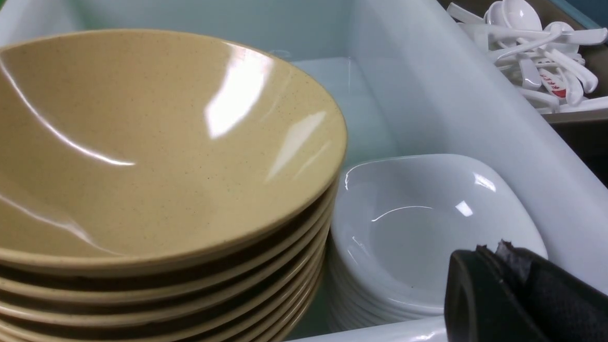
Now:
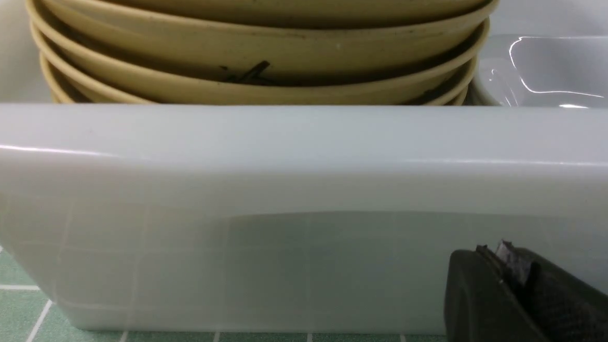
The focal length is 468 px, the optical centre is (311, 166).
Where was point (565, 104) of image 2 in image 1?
[408, 215]
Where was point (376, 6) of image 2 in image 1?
[230, 275]
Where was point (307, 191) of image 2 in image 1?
out of view
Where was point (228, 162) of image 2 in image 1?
out of view
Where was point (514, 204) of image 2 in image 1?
out of view
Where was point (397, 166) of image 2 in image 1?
out of view
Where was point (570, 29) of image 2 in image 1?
[422, 107]
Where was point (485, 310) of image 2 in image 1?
on the gripper
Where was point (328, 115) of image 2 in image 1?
out of view
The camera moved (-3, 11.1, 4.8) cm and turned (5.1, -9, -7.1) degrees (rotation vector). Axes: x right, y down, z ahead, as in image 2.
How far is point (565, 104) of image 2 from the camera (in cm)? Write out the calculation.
In image 1: (408, 215)
Lens distortion: small
Corrected for the turn = (408, 215) rotated by (-5.1, 9, 7.1) degrees = (480, 278)
Shift in y = 278 - 104 = 174 px
Pixels from centre = 278 - 166 = 112 px
Depth = (focal length × move down - pixels from centre × move ahead) / shift = (468 × 11.1 - 112 × 4.8) / 174 = (5194.8 - 537.6) / 174 = 4657.2 / 174 = 26.8 cm
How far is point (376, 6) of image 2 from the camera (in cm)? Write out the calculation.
In image 1: (230, 275)
Lens distortion: small
Corrected for the turn = (230, 275) rotated by (-5.1, 9, 7.1) degrees = (288, 311)
Shift in y = 311 - 6 = 305 px
Pixels from centre = 311 - 166 = 145 px
Depth = (focal length × move down - pixels from centre × move ahead) / shift = (468 × 11.1 - 145 × 4.8) / 305 = (5194.8 - 696) / 305 = 4498.8 / 305 = 14.8 cm
